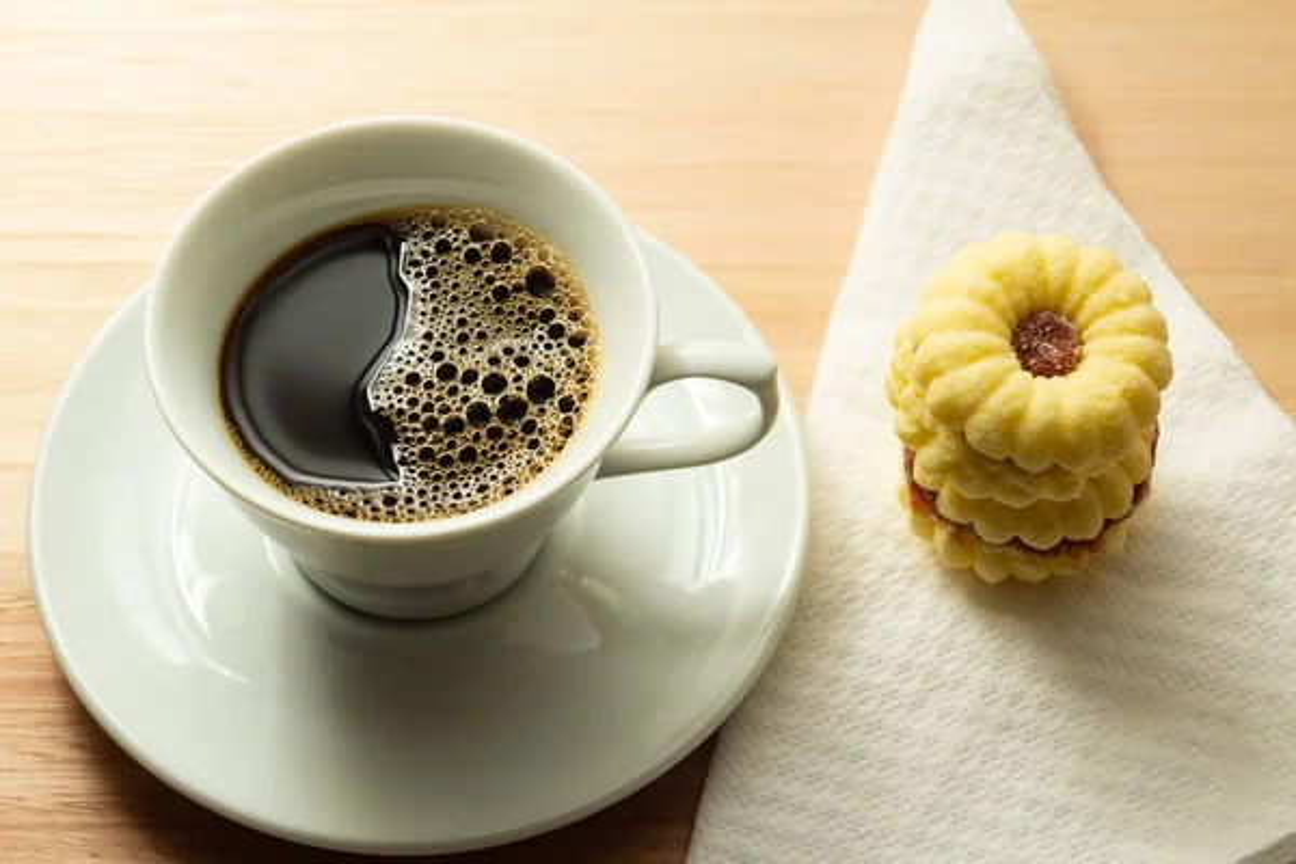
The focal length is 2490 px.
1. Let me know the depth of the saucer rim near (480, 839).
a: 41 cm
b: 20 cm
a
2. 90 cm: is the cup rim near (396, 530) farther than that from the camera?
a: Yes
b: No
b
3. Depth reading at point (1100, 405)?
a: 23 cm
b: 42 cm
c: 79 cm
b
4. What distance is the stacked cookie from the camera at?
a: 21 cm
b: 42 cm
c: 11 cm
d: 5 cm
b
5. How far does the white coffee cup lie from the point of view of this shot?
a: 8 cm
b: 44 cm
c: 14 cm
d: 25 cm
b
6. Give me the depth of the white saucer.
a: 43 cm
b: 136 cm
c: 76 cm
a
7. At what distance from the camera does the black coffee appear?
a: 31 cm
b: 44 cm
b
